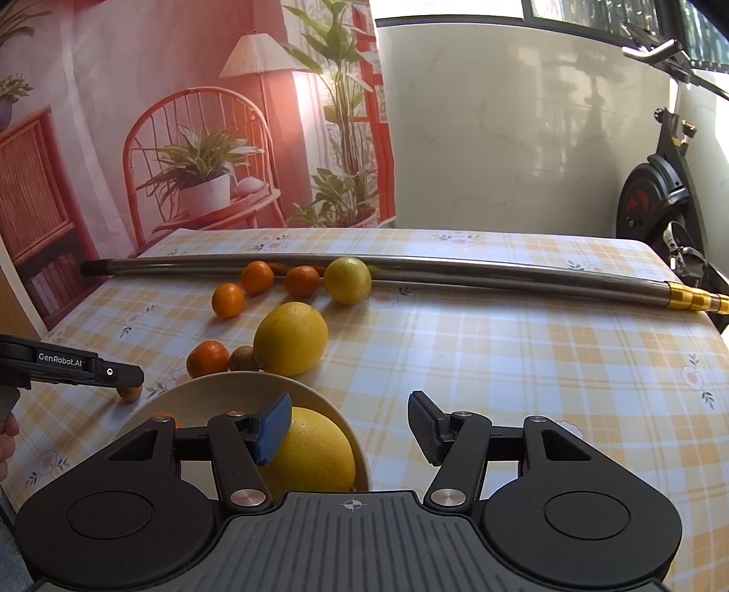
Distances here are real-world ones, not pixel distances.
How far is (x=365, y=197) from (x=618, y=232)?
3.281 feet

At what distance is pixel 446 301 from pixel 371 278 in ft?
0.276

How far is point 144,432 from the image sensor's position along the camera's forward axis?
0.074 meters

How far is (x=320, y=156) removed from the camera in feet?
3.143

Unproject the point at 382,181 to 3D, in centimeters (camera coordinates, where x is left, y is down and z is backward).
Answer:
(-12.5, -49.6, -116.4)

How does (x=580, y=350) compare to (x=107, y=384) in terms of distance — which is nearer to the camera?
(x=107, y=384)

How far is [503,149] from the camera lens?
44.13 inches

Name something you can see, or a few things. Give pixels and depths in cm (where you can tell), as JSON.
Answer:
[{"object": "large yellow citrus", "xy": [314, 451], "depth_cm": 15.8}, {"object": "cream bowl", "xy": [191, 386], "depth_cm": 23.9}, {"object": "printed backdrop", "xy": [182, 136], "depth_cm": 66.0}, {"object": "pale marble-look wall", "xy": [501, 136], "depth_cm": 109.3}, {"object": "exercise bike", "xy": [661, 200]}]

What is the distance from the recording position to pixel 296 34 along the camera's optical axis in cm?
70.9

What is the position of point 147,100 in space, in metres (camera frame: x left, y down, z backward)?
(0.457, -0.496, -0.556)

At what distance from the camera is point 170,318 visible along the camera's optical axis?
1.223ft

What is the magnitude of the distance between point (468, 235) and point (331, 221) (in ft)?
2.307

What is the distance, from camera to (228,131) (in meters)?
0.732

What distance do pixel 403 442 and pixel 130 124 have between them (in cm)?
81.5

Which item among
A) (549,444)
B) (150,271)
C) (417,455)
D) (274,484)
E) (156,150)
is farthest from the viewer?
(156,150)

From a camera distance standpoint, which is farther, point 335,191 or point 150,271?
point 335,191

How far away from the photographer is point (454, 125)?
3.687 feet

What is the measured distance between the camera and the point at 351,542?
45 mm
